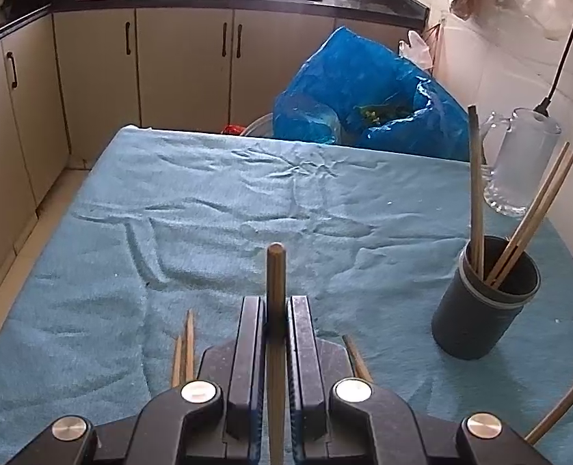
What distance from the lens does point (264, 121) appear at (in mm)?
953

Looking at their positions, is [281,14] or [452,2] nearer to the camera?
[452,2]

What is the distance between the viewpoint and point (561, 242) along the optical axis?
1.807ft

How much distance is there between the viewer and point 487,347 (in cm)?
37.2

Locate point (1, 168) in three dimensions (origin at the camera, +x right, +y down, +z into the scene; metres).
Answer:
(-0.946, -0.194, 1.148)

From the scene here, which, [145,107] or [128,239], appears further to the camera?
[145,107]

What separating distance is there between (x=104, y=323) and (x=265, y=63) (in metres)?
1.324

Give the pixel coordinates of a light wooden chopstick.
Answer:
(277, 283)

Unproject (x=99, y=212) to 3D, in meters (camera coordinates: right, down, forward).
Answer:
(-0.230, -0.023, 0.482)

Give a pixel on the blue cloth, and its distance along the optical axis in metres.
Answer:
(253, 208), 0.530 metres

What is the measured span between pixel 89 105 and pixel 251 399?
1776 mm

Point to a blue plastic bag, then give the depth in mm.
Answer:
(369, 99), 908 mm

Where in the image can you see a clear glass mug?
(520, 160)

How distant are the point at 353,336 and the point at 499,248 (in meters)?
0.168

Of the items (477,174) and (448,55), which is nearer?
(477,174)

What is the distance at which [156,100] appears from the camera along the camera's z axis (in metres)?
1.557

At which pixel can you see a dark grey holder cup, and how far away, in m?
(482,314), 0.342 m

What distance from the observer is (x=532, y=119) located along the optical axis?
0.539 metres

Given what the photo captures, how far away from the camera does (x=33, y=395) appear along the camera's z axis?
29.1 centimetres

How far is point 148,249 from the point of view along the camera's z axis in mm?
449

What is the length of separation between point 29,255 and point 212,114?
90.2 centimetres

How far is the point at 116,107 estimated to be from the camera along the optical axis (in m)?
1.570
